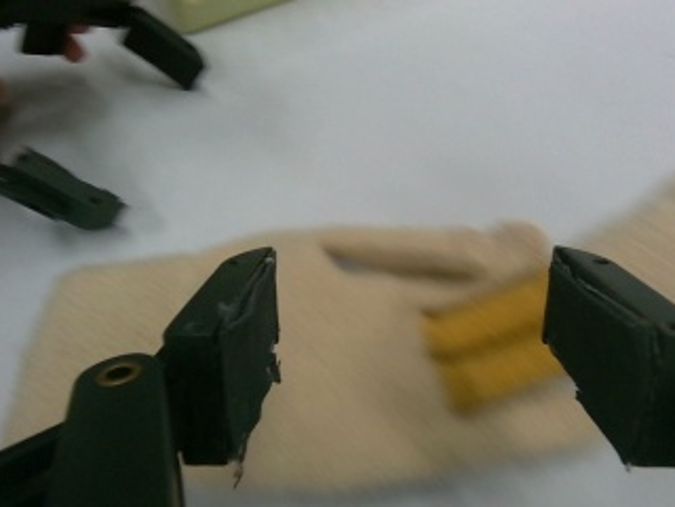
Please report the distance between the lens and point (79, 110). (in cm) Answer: 25.0
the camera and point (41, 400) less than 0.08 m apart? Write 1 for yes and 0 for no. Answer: 0
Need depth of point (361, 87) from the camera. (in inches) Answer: 9.6
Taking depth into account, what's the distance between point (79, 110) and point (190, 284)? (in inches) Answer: 5.5
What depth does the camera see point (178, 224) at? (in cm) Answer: 20.5
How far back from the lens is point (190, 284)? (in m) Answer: 0.175
